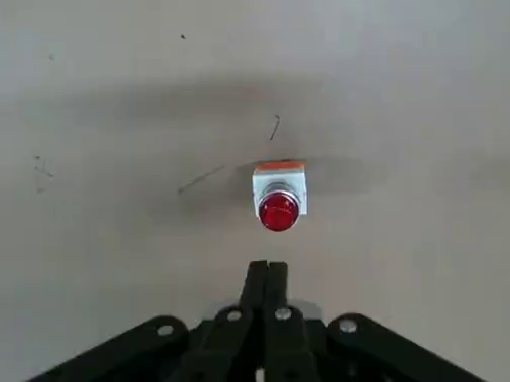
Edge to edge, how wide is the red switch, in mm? I'd put it at 25 mm.
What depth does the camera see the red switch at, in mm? 244 mm from the camera.
